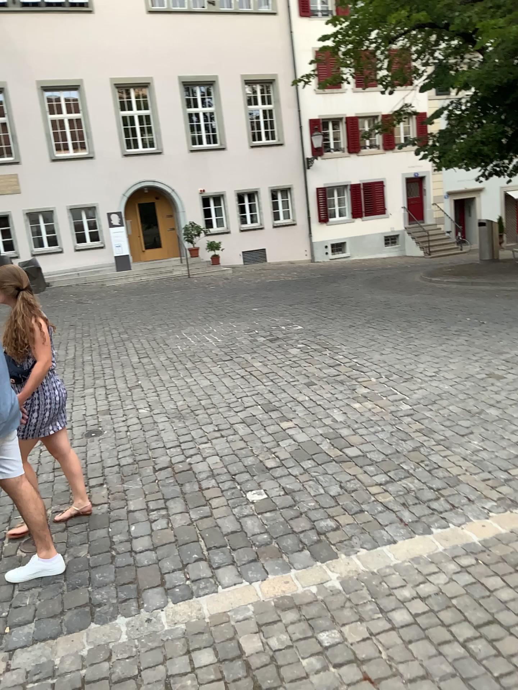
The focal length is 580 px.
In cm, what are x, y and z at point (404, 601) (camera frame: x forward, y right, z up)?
(267, 67, -120)

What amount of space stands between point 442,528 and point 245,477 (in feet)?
4.64

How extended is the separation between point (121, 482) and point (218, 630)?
177 cm

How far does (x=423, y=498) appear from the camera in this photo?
3.57m

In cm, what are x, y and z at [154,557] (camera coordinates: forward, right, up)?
(321, -59, -120)

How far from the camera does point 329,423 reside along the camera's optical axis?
488 cm

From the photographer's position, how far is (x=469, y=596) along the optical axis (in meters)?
2.66

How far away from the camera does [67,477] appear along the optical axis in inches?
146

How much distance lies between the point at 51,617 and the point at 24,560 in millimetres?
656

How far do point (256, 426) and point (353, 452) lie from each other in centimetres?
100

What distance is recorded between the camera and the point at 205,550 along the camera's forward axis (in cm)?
325

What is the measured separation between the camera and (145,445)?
479 cm

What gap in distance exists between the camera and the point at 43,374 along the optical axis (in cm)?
350

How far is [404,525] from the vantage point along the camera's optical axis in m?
3.30

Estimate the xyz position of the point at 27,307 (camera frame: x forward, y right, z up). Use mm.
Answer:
(3332, -1348, 207)

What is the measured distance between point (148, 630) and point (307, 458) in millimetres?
1913

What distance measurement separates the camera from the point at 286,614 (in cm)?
266
